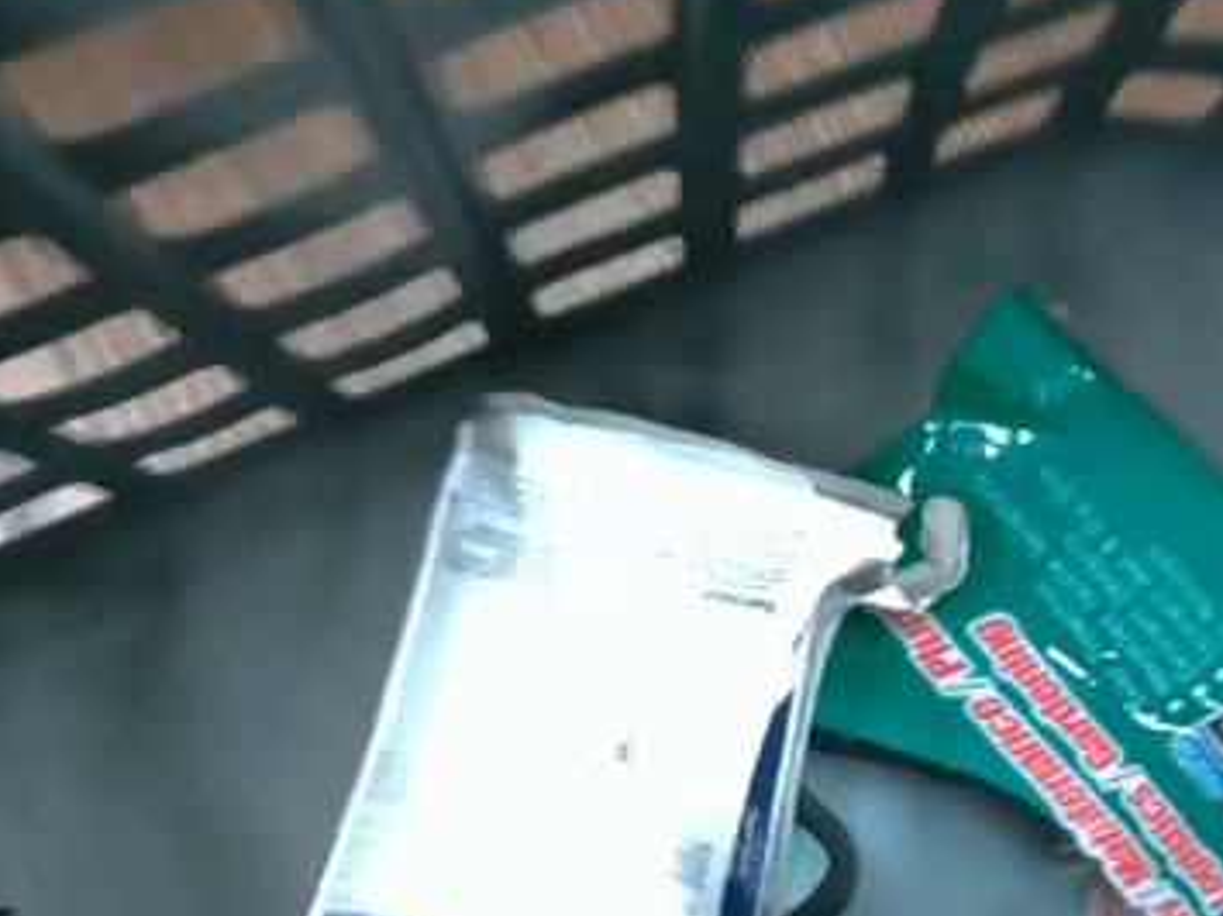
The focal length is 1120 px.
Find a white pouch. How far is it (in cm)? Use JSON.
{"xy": [577, 779], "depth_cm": 18.7}
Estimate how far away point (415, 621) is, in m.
0.192
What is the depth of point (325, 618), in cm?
21.3
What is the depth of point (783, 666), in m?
0.185
